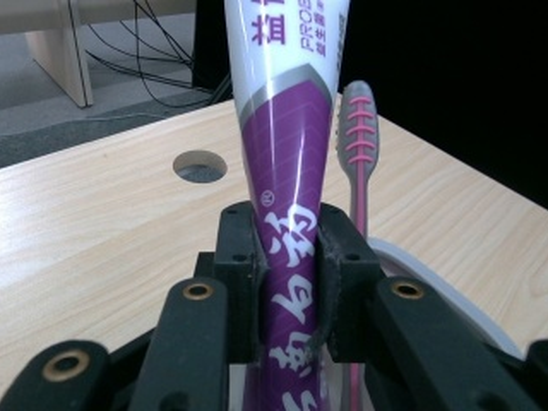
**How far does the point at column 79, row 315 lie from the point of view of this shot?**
That's 21.5 cm.

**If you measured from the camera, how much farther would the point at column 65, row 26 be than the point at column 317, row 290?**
That's about 117.8 cm.

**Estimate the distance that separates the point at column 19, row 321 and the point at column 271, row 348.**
Roughly 19.5 cm.

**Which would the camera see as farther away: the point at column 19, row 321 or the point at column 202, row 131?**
The point at column 202, row 131, I'd say.

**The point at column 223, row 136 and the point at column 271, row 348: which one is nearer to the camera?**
The point at column 271, row 348 sits closer.

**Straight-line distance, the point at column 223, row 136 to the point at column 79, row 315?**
I get 22.5 cm.

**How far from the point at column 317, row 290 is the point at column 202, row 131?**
roughly 32.0 cm

